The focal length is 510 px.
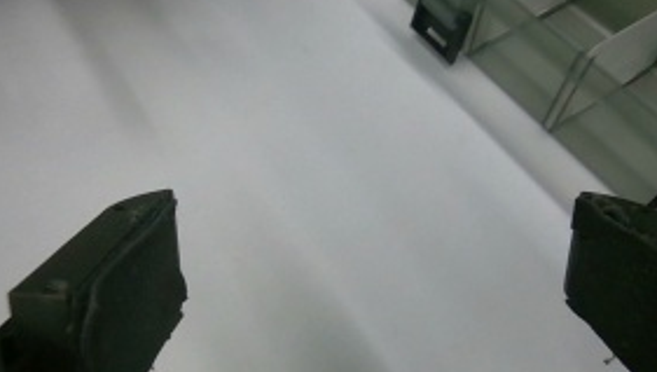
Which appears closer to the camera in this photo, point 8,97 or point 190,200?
point 190,200

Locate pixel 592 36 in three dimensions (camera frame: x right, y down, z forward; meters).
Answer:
(0.117, -0.066, 0.224)

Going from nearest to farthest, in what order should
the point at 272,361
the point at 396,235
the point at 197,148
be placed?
the point at 272,361 → the point at 396,235 → the point at 197,148

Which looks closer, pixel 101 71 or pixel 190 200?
pixel 190 200

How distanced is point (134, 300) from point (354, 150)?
0.427 feet

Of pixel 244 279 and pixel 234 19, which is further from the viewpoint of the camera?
pixel 234 19

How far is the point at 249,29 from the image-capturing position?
23.2 cm

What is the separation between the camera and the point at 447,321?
16.3 centimetres

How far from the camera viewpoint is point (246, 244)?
17.7cm

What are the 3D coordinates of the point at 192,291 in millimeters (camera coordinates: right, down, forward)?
(-45, 35, 169)

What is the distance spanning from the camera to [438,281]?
0.556ft

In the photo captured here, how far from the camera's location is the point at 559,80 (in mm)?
178

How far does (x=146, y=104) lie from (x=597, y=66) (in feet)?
0.552

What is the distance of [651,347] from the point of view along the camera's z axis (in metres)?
0.076

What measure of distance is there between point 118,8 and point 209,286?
0.491 ft

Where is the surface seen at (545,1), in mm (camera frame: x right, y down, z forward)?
(96, -81, 223)

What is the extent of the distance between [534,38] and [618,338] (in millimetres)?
124

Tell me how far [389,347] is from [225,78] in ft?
0.422

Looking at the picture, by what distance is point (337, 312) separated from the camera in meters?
0.165

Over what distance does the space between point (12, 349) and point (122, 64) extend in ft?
0.594

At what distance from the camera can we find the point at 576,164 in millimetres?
192

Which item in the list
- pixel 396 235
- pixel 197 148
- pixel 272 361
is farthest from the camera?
pixel 197 148

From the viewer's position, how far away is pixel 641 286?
3.05 inches
